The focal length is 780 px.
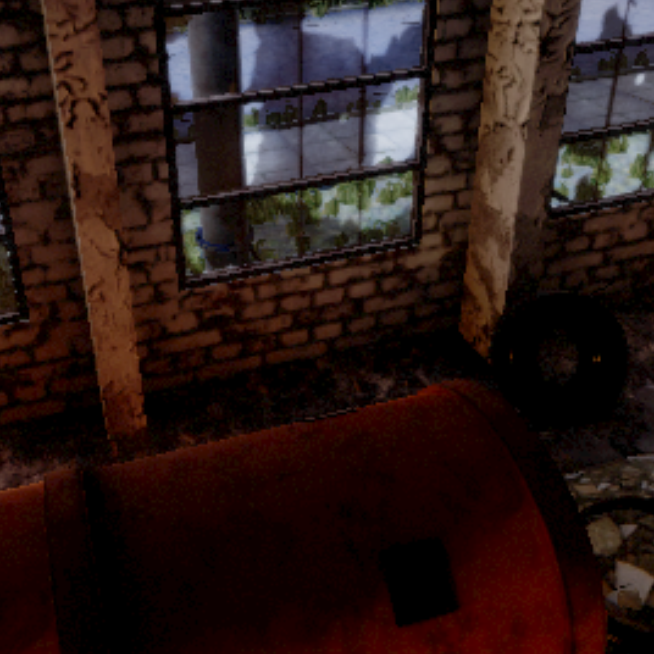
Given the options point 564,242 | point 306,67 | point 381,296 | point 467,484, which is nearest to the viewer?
point 467,484

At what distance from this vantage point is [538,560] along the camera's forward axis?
17.9 feet

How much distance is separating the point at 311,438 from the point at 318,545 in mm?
821

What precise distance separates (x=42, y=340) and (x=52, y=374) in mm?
473

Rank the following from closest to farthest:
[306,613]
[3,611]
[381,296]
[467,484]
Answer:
[3,611] < [306,613] < [467,484] < [381,296]

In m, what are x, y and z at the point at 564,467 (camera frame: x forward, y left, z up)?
(8.64, -2.26, -1.28)

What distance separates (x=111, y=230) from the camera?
683cm

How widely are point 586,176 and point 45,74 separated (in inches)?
435

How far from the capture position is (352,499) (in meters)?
5.31

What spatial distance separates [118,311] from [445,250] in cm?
407

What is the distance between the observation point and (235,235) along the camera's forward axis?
9.47 m

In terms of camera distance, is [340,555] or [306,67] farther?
[306,67]

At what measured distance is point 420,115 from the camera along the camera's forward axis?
8.43 meters

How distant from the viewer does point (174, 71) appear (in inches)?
788

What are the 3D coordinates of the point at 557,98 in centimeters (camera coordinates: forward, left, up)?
(790, -224, 229)

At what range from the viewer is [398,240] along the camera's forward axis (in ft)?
30.4

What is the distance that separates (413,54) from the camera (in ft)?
68.9

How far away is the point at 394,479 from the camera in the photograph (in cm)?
544

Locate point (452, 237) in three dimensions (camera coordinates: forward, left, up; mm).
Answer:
(9470, -1422, 1102)

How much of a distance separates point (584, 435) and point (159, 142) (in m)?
5.32

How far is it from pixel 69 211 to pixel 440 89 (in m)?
4.08

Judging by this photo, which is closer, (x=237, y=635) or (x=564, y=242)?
(x=237, y=635)

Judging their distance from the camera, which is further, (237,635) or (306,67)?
(306,67)
